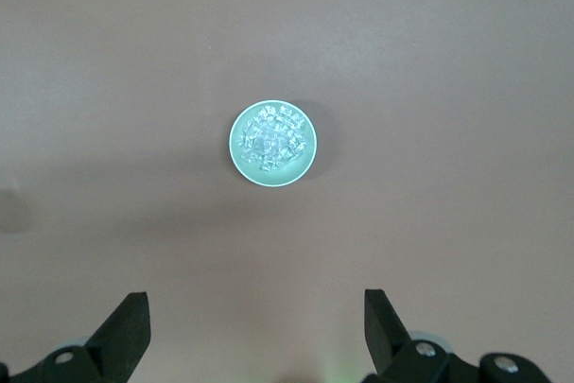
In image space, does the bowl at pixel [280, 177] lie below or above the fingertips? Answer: above
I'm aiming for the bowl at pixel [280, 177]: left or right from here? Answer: right
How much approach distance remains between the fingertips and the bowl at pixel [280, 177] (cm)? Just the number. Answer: 42.8
